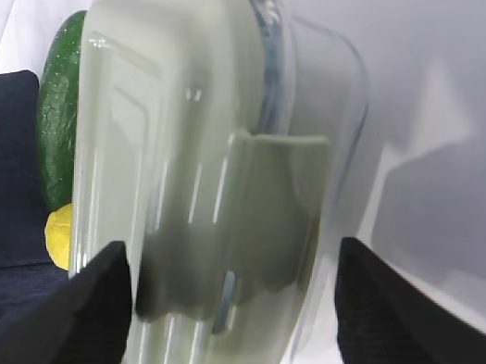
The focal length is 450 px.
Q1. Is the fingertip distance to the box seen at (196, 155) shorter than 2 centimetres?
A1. no

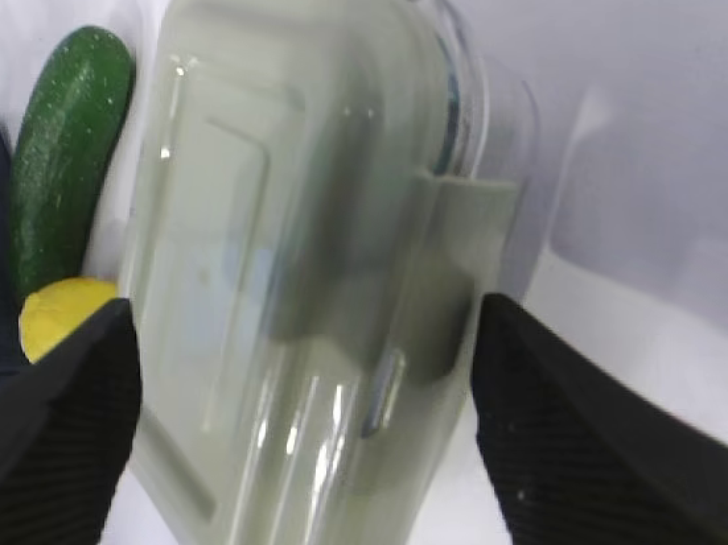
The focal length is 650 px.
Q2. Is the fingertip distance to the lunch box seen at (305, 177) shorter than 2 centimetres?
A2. no

